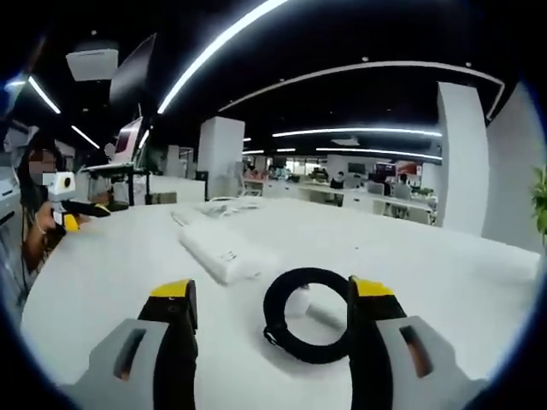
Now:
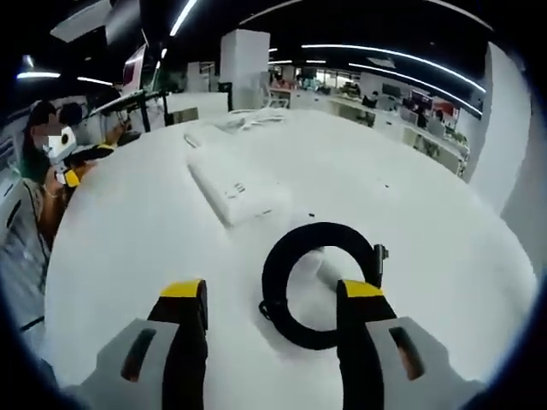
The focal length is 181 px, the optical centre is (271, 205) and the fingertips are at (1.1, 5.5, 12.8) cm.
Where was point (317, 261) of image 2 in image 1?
[306, 301]
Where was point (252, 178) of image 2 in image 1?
[242, 247]
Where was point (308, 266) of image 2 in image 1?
[300, 304]
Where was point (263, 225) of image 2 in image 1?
[255, 284]
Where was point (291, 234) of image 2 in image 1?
[284, 275]
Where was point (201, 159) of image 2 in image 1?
[193, 233]
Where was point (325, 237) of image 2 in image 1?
[312, 276]
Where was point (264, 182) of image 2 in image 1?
[253, 249]
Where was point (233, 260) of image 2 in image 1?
[231, 308]
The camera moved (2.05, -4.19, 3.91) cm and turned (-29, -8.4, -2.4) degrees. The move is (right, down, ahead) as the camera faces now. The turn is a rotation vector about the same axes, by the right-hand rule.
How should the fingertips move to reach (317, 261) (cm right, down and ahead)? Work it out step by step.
Match in image 1: (306, 301)
Lens distortion: too large to triangulate
Depth by eye ≈ 14.1 cm
Right of the camera ≈ 3.8 cm
Down from the camera ≈ 4.7 cm
From the fingertips = (right, down, depth) - fingertips = (3.8, 4.7, 14.1) - (1.1, 5.5, 12.8) = (2.7, -0.8, 1.3) cm
If I closed now, would that point be between the fingertips? maybe
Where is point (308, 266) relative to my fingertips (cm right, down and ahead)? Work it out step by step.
Match in image 1: (300, 304)
Lens distortion: too large to triangulate
Depth by eye ≈ 14.3 cm
Right of the camera ≈ 3.1 cm
Down from the camera ≈ 5.2 cm
From the fingertips = (right, down, depth) - fingertips = (3.1, 5.2, 14.3) - (1.1, 5.5, 12.8) = (2.0, -0.3, 1.5) cm
If I closed now, would that point be between the fingertips? no
